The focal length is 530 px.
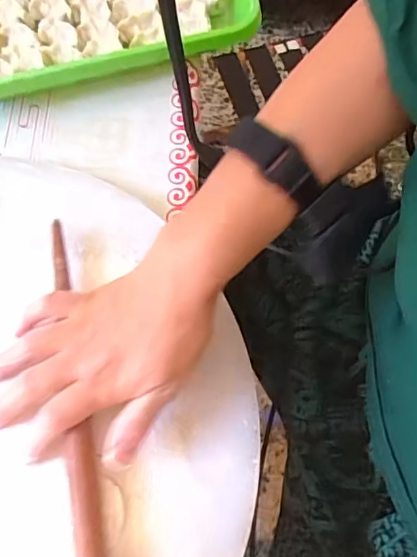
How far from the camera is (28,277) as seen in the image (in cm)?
41.0

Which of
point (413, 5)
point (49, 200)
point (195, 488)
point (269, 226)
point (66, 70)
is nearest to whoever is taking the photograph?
point (413, 5)

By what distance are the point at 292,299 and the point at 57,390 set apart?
9.71 inches

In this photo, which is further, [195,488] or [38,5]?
[38,5]

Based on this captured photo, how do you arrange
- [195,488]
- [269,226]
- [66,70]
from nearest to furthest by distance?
[269,226]
[195,488]
[66,70]

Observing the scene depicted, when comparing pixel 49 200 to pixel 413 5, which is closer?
pixel 413 5

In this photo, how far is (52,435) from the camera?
33.3 centimetres

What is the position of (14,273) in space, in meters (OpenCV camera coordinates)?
(-0.152, -0.004, 0.411)

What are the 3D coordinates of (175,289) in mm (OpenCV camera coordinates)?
(-21, 7, 330)

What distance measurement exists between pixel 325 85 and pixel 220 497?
0.27m

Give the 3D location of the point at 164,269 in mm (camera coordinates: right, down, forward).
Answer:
(-28, -6, 331)

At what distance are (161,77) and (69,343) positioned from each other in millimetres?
288

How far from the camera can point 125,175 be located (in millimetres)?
470

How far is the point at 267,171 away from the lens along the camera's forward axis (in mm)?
313

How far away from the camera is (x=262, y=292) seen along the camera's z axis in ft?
1.72

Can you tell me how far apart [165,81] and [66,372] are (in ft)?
1.00

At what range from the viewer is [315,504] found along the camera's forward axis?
45.2 cm

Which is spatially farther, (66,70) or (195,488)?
(66,70)

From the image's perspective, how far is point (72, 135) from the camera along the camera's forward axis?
0.49 metres

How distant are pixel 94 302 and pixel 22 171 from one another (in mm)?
157

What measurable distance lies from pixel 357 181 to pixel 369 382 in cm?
19.5

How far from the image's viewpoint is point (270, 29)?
1544 mm

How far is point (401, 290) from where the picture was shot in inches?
12.82
